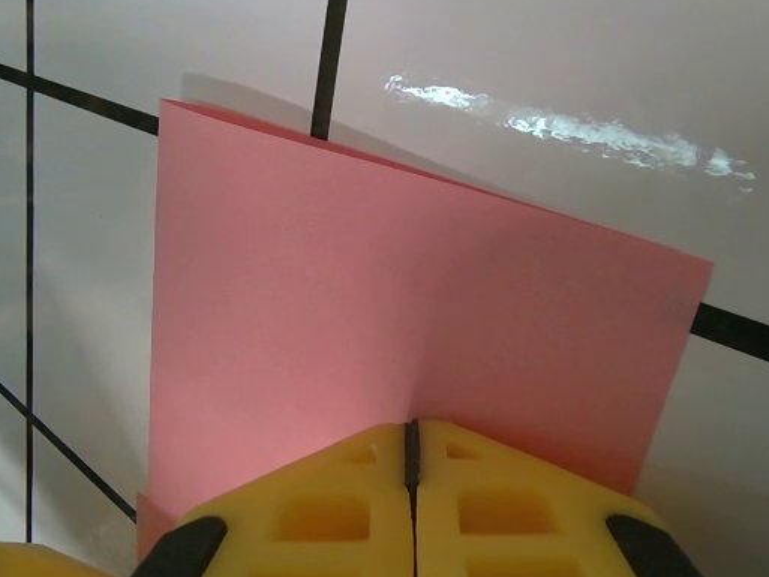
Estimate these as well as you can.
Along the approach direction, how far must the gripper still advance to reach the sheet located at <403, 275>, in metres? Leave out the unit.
0.011
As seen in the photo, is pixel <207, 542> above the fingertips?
no
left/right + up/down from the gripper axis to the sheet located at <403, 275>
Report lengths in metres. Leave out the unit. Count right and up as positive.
-0.002, 0.026
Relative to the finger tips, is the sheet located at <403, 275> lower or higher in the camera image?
higher
